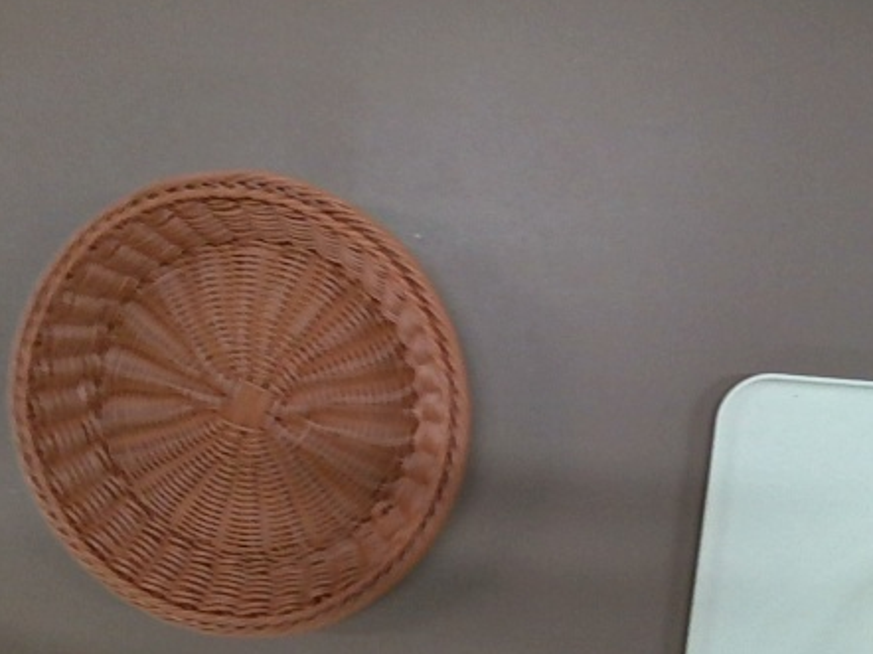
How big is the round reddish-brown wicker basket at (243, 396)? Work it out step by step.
Physical size ≈ 28.9 cm
Edge pixels: (240, 172), (240, 633)
Size in pixels = 633 - 172 = 461 px
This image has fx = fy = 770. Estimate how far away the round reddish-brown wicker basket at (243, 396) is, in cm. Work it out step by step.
Depth = focal length * physical size / size in pixels = 770 * 28.9 / 461 = 48.3 cm
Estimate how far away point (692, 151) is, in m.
0.493
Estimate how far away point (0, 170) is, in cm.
51.8
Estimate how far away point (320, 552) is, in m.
0.528
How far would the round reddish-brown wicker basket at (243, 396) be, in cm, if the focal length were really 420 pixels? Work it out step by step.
Depth = focal length * physical size / size in pixels = 420 * 28.9 / 461 = 26.3 cm
